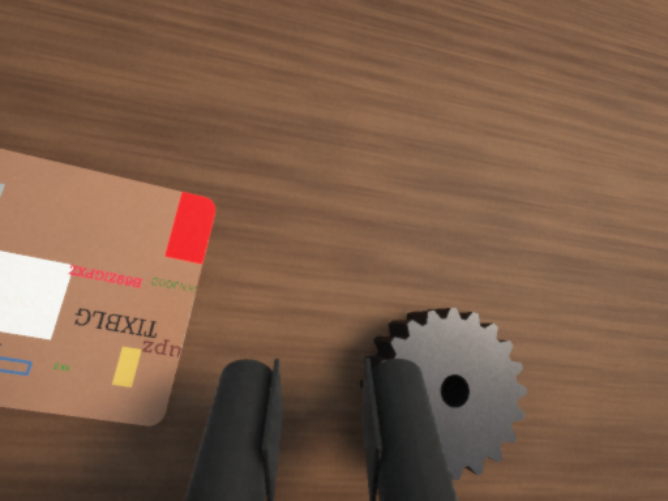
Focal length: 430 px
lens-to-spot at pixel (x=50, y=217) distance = 10 centimetres
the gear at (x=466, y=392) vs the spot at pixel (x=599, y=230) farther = the spot at pixel (x=599, y=230)
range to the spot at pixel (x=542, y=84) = 14 centimetres
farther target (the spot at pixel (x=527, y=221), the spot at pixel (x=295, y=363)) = the spot at pixel (x=527, y=221)
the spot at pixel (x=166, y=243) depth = 10 centimetres
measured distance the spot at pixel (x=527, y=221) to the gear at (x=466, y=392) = 6 centimetres
